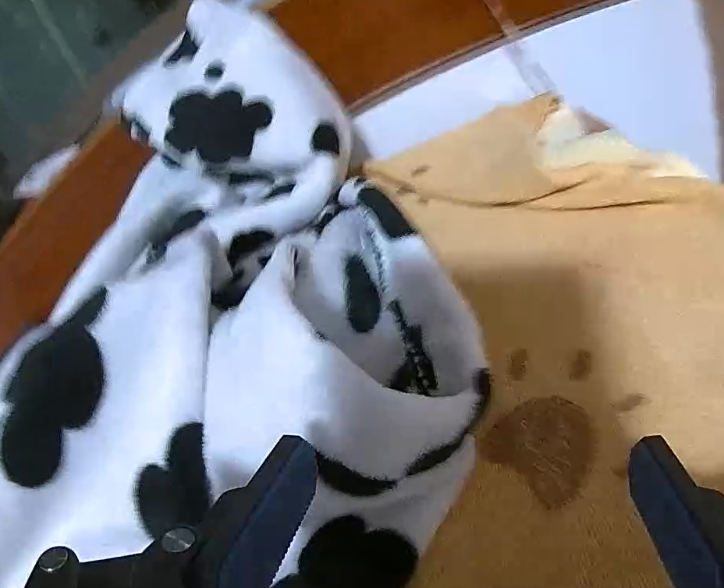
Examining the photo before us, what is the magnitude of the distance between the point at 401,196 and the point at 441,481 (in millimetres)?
221

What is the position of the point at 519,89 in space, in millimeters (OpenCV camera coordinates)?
(126, -175, 365)

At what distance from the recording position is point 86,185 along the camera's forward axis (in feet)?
1.229

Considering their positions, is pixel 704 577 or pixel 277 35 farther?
pixel 277 35

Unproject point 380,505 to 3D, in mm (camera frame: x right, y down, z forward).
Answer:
(4, 67, 143)

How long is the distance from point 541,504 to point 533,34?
0.354 m

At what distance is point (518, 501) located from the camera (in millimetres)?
141

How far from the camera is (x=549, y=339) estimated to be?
179mm

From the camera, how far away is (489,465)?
157mm

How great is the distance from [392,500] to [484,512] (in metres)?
0.031

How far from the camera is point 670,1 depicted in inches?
12.14

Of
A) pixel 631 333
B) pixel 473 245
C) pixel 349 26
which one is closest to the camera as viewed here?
pixel 631 333

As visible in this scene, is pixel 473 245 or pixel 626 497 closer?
pixel 626 497

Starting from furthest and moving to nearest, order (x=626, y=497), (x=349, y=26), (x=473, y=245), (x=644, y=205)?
1. (x=349, y=26)
2. (x=473, y=245)
3. (x=644, y=205)
4. (x=626, y=497)

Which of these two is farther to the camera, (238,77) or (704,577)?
(238,77)

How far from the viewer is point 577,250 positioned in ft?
0.669

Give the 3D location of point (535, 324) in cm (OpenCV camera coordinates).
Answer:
(7.1, 1.2, 18.9)

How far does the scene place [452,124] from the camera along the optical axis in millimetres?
383

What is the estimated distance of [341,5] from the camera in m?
0.313

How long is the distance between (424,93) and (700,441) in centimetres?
33.0

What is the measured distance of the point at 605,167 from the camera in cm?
20.9

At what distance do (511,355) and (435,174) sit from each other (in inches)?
6.60

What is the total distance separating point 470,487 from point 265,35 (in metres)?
0.304
